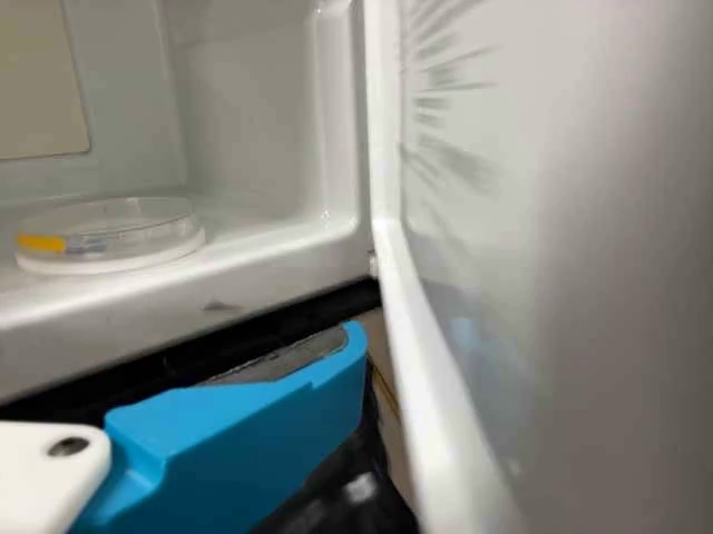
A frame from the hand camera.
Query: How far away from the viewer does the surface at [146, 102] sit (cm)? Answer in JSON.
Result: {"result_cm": 45.8}
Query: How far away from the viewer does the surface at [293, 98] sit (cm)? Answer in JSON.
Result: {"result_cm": 33.8}
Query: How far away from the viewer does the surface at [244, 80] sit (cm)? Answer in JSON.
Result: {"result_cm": 37.7}
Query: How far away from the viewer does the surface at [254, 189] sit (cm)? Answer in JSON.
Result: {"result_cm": 39.8}
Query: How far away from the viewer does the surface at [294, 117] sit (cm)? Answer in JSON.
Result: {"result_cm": 34.1}
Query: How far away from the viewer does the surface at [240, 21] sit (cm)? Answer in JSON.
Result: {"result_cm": 36.5}
